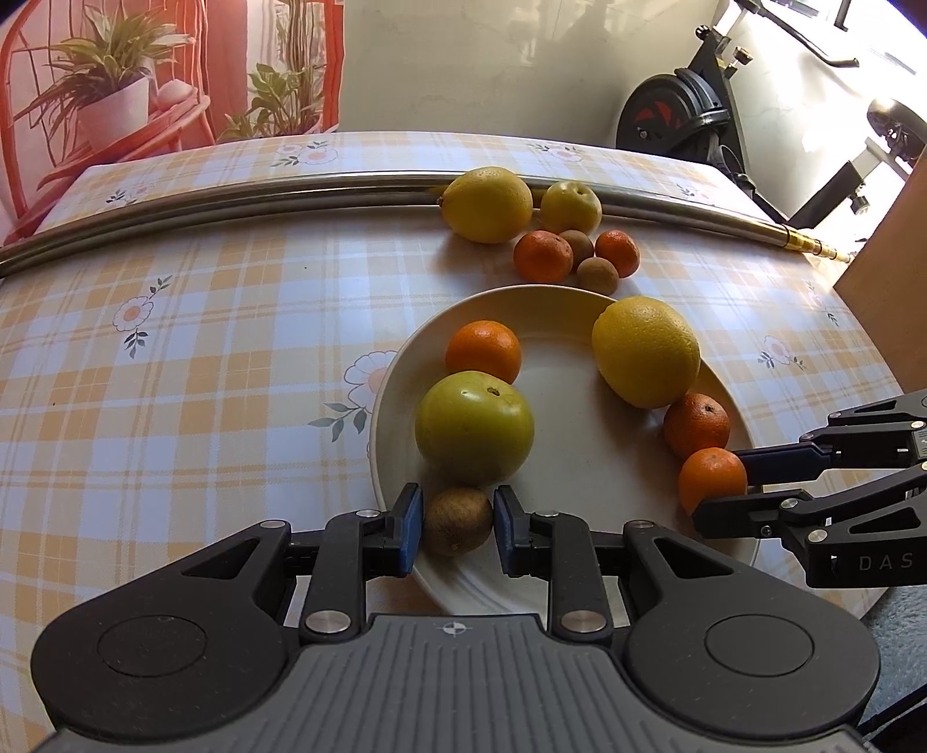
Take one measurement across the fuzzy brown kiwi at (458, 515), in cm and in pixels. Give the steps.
Actual size ≈ 2.4 cm
Opposite edges: (454, 556), (461, 487)
Size in the image = √((461 - 454)² + (556 - 487)²) = 69 px
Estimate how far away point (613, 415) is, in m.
0.221
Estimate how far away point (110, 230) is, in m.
0.242
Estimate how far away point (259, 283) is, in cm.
24.8
